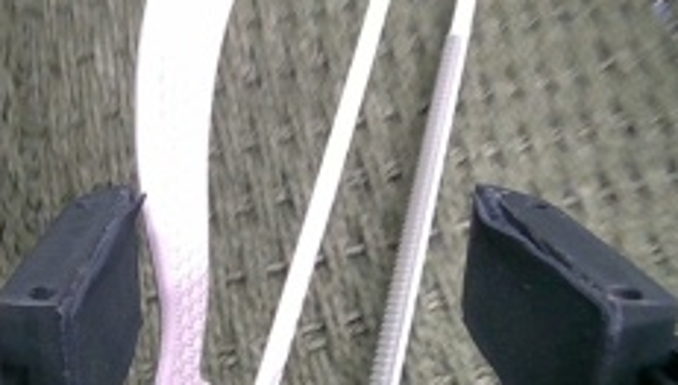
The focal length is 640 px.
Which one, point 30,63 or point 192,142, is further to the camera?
point 30,63

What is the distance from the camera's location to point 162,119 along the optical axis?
0.300ft

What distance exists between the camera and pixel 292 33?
0.801ft

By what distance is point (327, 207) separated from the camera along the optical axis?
0.215m

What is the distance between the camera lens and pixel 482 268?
0.100m

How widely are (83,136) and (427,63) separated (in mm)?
129

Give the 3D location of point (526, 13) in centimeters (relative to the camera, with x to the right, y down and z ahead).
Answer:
(7.1, -6.9, 26.1)

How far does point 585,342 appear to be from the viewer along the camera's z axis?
77 millimetres

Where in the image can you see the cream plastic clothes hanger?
(203,210)

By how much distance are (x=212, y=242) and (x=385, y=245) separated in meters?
0.057

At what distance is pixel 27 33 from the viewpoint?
0.230 meters

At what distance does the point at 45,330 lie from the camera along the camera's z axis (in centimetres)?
6.5

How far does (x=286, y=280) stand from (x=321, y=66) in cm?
8.4

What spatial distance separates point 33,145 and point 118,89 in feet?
0.121

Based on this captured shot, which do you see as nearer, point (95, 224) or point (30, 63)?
point (95, 224)

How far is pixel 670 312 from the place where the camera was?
75 millimetres

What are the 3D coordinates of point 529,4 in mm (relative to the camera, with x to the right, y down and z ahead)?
(73, -73, 263)

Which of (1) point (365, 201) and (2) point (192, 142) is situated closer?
(2) point (192, 142)
